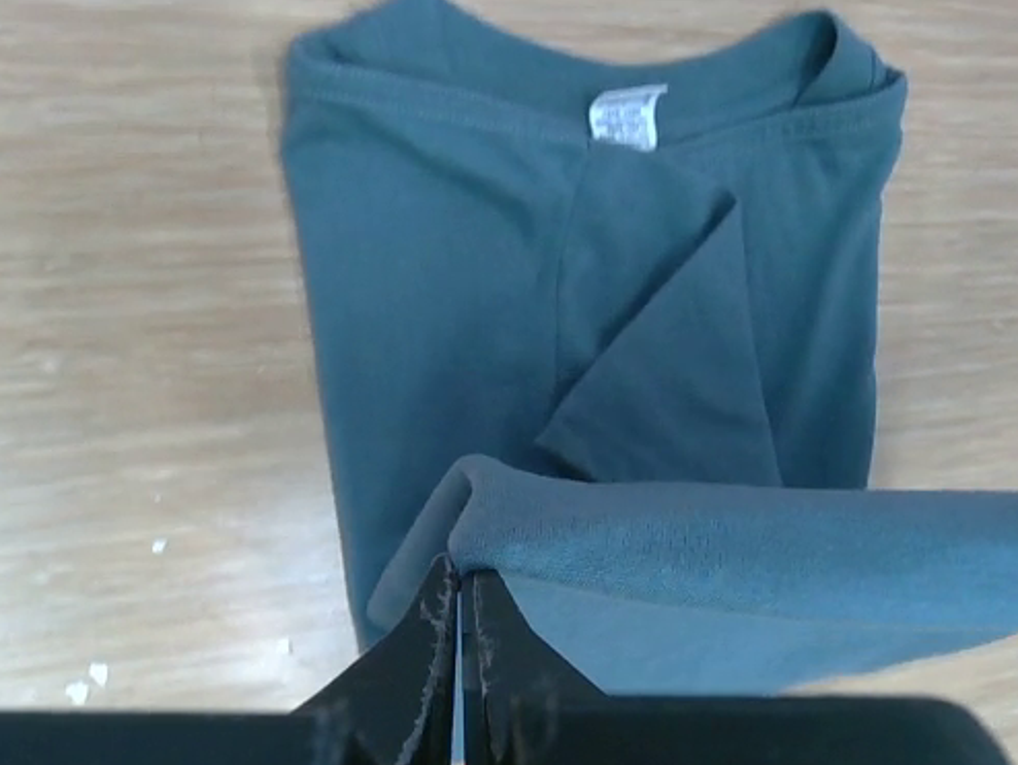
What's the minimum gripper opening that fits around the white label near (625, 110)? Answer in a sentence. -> It's about 0.9 inches across.
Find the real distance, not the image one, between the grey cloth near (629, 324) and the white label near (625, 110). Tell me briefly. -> approx 3.1 inches
